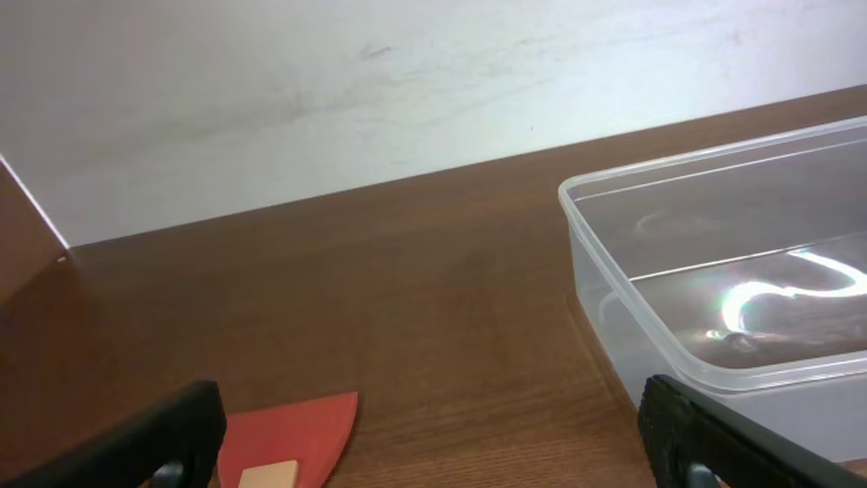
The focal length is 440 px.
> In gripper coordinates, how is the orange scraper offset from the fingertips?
Left: 0.096 meters, then down: 0.164 meters, then forward: 0.126 meters.
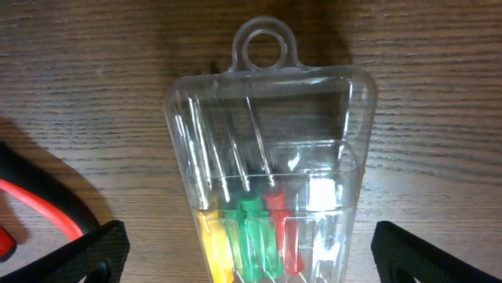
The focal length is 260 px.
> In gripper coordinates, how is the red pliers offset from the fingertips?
Left: 0.107 meters, then up: 0.002 meters, then forward: 0.030 meters.
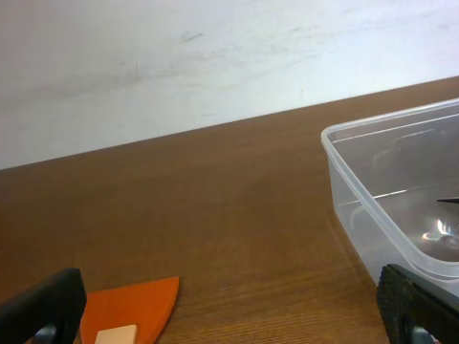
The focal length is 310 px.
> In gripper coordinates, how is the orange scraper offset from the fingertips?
Left: 0.088 meters, then down: 0.163 meters, then forward: 0.132 meters.
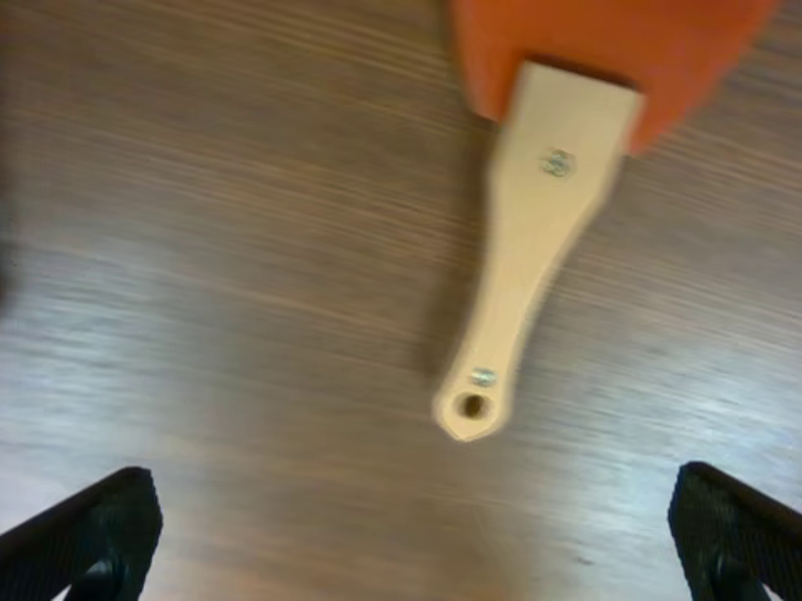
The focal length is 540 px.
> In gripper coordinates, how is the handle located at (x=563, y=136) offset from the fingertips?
Right: 0.042 meters, then up: 0.047 meters, then forward: 0.090 meters.
